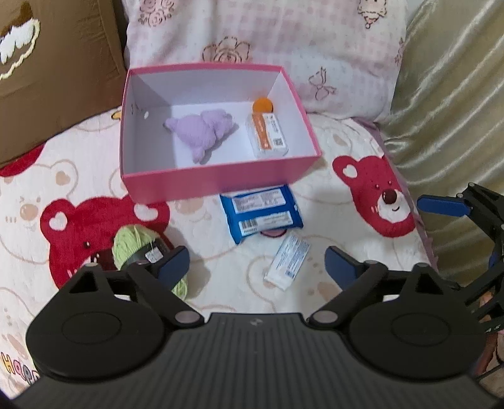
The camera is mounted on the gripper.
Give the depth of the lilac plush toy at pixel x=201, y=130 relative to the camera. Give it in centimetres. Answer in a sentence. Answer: From the lens, the lilac plush toy at pixel x=201, y=130 is about 38.5 centimetres away.
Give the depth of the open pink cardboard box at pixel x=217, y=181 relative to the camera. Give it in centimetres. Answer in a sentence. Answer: From the lens, the open pink cardboard box at pixel x=217, y=181 is about 33.4 centimetres away.
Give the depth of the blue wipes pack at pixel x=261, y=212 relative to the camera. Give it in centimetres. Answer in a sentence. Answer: From the lens, the blue wipes pack at pixel x=261, y=212 is about 37.7 centimetres away.
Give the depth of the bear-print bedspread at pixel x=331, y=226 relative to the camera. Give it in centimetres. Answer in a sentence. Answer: From the lens, the bear-print bedspread at pixel x=331, y=226 is about 41.7 centimetres away.
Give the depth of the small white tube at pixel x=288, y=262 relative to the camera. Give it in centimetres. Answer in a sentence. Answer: From the lens, the small white tube at pixel x=288, y=262 is about 35.5 centimetres away.
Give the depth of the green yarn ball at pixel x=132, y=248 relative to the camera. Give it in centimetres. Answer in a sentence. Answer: From the lens, the green yarn ball at pixel x=132, y=248 is about 26.1 centimetres away.
